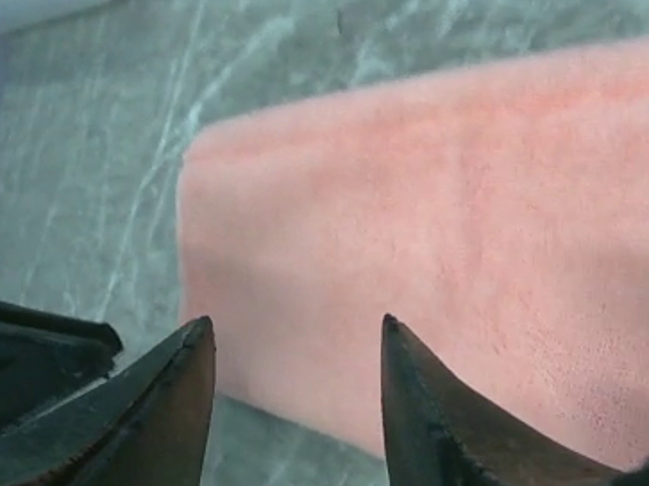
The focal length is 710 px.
(1) What's the depth of the spot at x=621, y=311 in this frame?
Solution: Around 175 mm.
(2) Which of these two is further from the camera: the spot at x=52, y=474, the spot at x=328, y=417?
Solution: The spot at x=328, y=417.
(3) Find the real distance, not the image one, between the spot at x=142, y=77 and the spot at x=313, y=327.
Solution: Around 248 mm.
(4) Give me the range from the camera to the spot at x=142, y=77.
Solution: Around 445 mm.
(5) How far back from the lens is the spot at x=499, y=395?
Solution: Around 205 mm.
(6) Which of the spot at x=156, y=461 and the spot at x=313, y=327 is at the front, depth-wise?
Solution: The spot at x=156, y=461.
